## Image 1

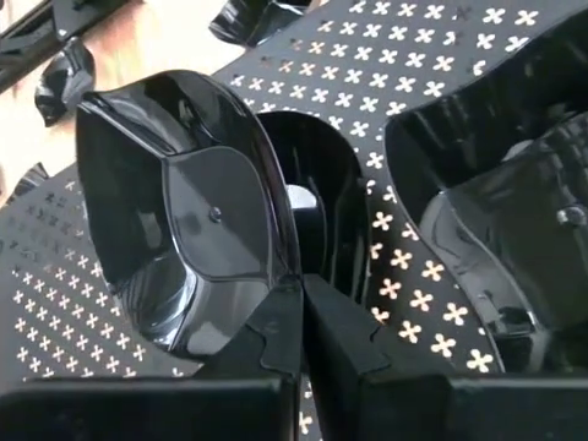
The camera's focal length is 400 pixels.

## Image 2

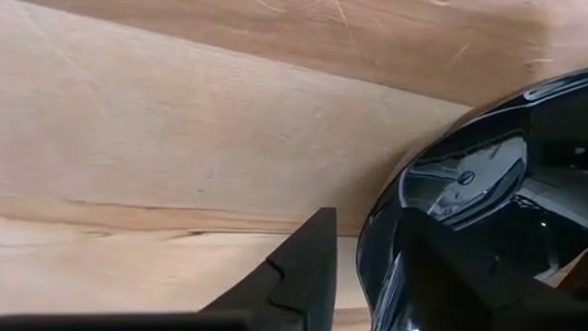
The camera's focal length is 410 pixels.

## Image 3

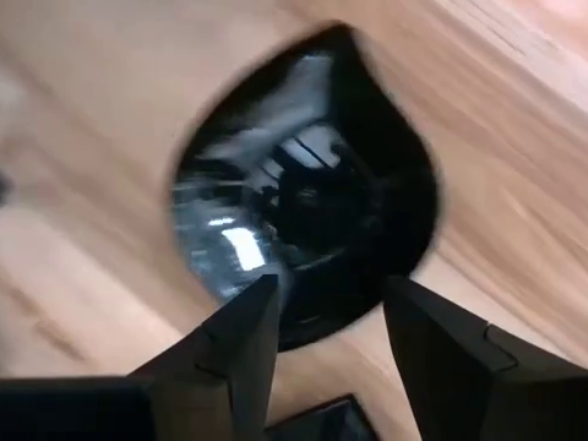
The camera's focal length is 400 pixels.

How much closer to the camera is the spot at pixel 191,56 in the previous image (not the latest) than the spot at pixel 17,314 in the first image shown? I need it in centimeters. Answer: 11.1
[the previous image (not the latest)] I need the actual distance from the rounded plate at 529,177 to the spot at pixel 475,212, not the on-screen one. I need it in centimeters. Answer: 1.9
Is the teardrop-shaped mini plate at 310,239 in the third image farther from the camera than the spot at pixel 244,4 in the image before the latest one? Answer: yes
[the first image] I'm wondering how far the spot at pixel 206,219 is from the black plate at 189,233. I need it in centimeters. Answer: 0.9
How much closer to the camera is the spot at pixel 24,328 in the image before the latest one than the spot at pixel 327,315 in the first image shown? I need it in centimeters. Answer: 4.1
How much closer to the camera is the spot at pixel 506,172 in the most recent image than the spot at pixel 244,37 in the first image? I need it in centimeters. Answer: 24.2
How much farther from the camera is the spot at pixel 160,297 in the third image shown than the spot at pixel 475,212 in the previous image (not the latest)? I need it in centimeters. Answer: 6.3
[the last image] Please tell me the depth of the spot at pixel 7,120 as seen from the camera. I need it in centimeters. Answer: 18.2
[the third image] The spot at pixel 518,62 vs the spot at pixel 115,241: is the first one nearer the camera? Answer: yes
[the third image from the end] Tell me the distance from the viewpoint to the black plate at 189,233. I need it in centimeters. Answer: 12.9
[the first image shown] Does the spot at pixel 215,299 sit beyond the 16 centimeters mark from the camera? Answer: no
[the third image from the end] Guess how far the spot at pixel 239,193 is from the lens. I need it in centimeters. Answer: 11.7
